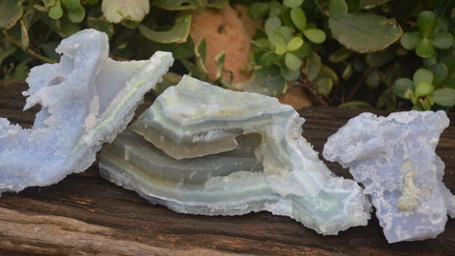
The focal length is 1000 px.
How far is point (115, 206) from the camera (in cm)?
55.2
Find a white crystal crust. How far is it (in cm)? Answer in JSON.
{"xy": [65, 115], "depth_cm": 54.9}
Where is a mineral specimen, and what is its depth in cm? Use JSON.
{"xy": [230, 160], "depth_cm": 54.9}
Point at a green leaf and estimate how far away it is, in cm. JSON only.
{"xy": [365, 31], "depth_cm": 68.3}
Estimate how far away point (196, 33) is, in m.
0.72
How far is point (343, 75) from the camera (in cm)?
72.8
